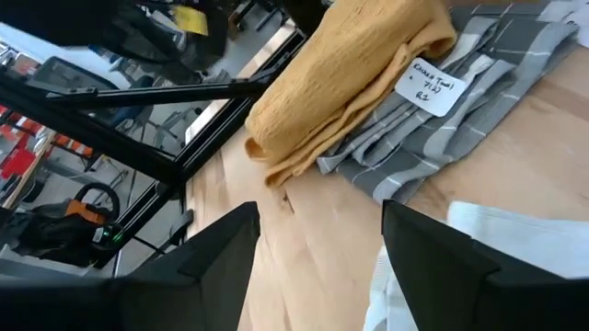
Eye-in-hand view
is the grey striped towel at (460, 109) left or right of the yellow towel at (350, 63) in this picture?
right

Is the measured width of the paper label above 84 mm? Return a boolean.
false

